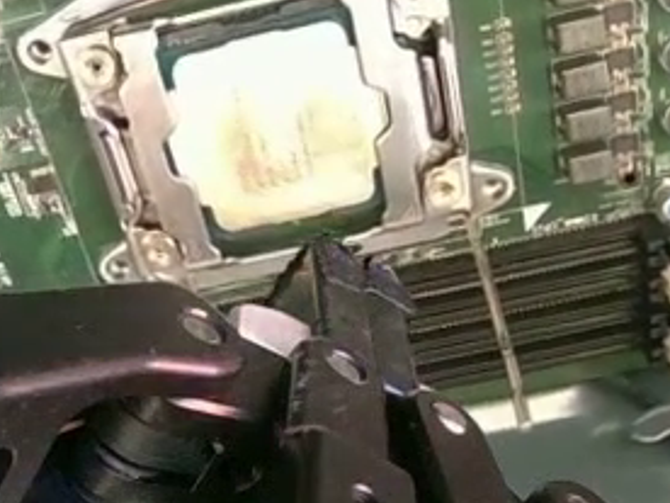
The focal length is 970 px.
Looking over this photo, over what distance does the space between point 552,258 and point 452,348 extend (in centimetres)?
3.5

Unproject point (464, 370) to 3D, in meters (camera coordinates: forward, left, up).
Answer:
(0.258, -0.034, -0.032)

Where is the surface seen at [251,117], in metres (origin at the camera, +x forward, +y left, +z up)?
(0.216, 0.019, 0.029)

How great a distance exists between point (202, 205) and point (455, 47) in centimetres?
6.7

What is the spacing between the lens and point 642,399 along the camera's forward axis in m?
0.26

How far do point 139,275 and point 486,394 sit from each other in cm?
9.9

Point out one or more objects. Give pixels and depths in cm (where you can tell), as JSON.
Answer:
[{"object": "thin wire locking lever", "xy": [496, 312]}, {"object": "cpu cover", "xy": [433, 76], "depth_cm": 21.9}]

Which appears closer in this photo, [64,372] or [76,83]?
[64,372]

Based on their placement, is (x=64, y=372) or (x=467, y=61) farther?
(x=467, y=61)

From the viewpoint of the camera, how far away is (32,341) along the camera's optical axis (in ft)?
0.30

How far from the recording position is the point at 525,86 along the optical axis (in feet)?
0.74

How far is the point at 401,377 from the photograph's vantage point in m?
0.13

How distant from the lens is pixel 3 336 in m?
0.09

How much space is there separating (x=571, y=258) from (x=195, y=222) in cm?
9.3

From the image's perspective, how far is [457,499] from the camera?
0.10 meters

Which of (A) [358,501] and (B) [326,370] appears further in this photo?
(B) [326,370]

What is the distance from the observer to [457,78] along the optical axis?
219 millimetres

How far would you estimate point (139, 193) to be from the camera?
0.23m
